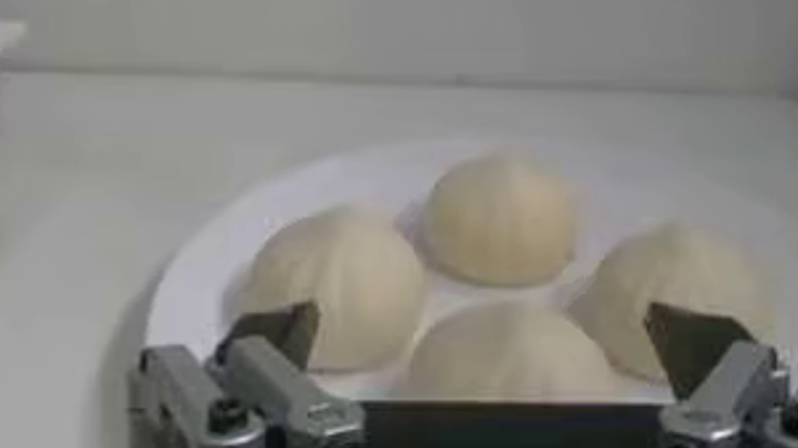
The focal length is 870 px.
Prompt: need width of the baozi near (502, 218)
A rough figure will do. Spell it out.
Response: eight centimetres

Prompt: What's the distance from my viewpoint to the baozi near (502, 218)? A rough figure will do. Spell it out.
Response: forty-one centimetres

